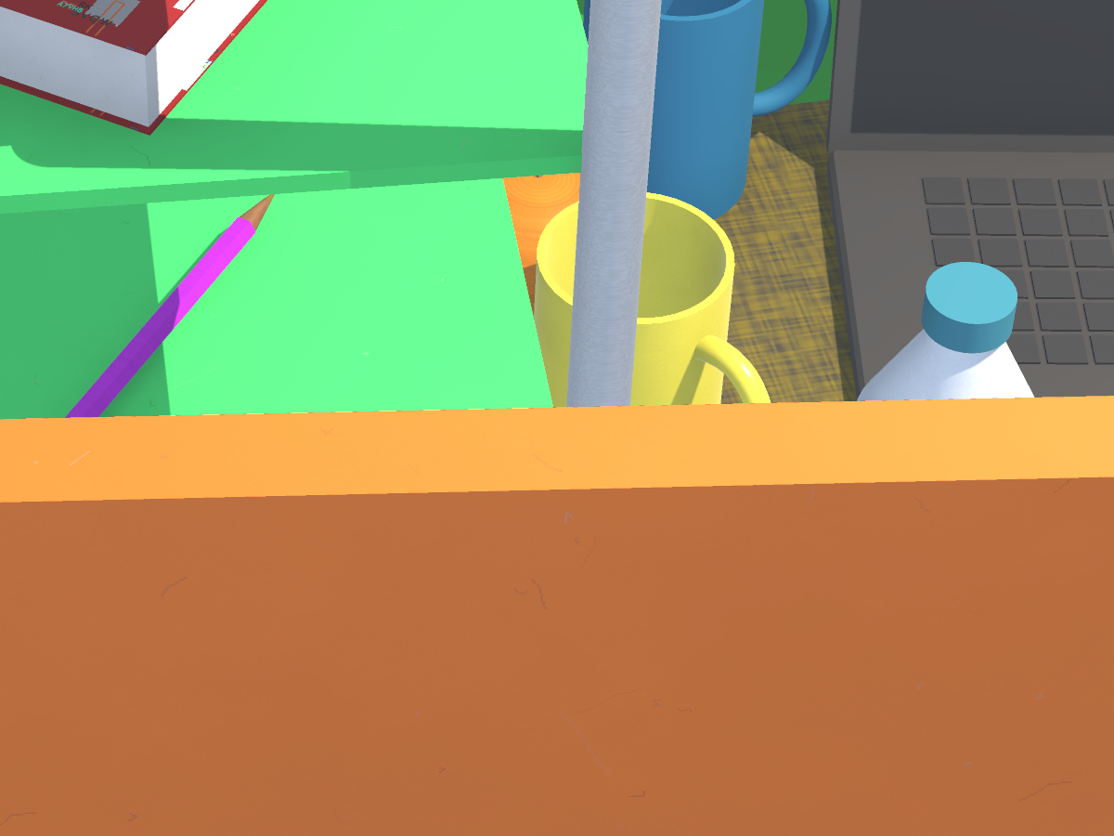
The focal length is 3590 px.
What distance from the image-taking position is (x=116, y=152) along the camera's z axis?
3.232 feet

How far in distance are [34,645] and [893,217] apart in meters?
0.883

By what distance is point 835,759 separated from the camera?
668 mm

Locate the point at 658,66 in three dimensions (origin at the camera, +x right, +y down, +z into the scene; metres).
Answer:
(0.040, -0.139, 1.422)

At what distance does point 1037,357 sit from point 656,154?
17.4 cm

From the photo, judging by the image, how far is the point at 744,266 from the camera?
57.79 inches

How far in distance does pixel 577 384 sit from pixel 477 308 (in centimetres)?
14.9

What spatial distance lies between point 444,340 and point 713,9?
1.148 ft

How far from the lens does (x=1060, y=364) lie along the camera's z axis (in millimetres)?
1416

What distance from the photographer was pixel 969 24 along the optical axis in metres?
1.476

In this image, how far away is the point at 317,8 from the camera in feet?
3.392

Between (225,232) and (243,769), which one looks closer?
(243,769)

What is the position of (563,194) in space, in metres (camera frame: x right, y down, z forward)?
(0.003, -0.086, 1.382)

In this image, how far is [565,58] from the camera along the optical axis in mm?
1022

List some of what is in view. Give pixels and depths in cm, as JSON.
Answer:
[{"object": "pencil", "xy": [170, 313], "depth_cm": 117.0}]

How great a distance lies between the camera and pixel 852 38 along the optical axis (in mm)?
1478

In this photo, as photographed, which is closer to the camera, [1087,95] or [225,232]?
[225,232]

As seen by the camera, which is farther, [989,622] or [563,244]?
[563,244]
